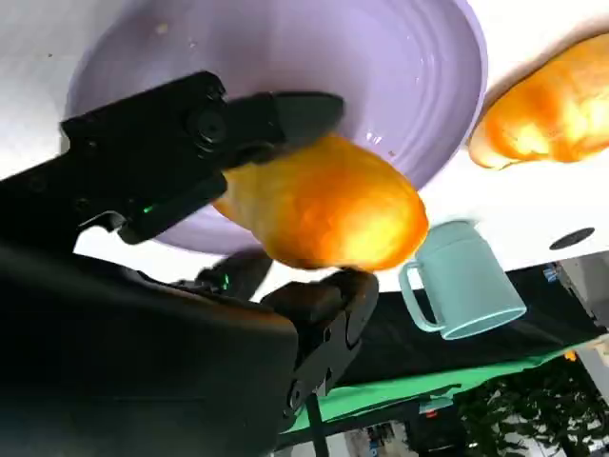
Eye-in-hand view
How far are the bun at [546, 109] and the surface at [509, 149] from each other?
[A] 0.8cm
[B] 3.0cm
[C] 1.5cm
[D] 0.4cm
[B]
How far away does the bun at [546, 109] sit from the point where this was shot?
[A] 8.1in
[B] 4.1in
[A]
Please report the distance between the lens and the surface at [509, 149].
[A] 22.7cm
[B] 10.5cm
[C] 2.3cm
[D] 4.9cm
[A]
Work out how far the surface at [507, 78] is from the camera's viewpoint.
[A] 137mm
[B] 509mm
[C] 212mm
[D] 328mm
[C]
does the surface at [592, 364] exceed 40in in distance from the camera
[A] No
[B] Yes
[B]
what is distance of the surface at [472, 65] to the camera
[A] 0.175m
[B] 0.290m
[A]
